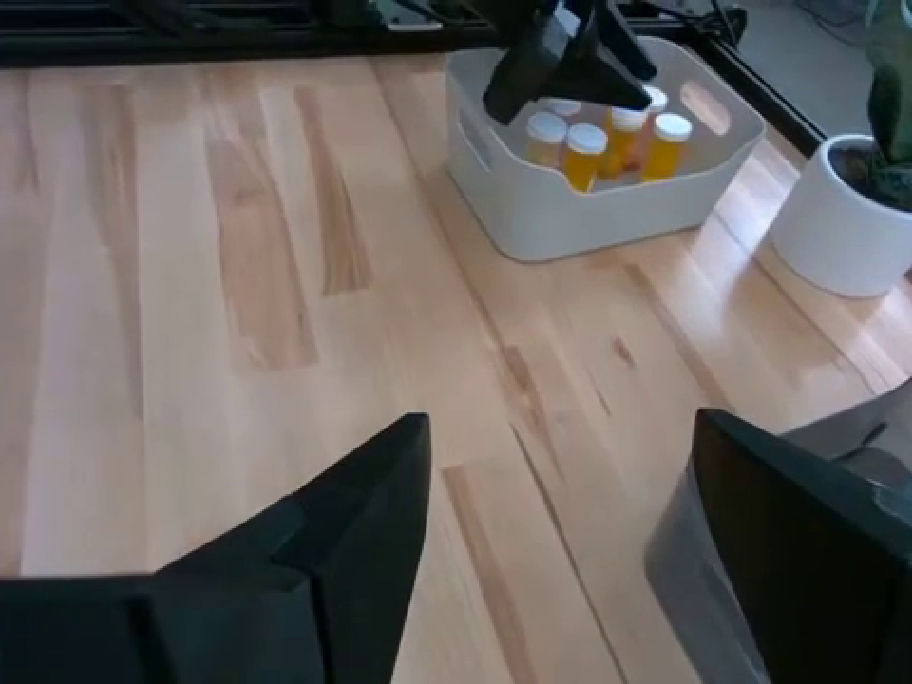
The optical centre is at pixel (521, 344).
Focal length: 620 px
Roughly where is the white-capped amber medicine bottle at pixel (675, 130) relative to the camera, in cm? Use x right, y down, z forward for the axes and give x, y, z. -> (11.0, -14.3, 42.5)
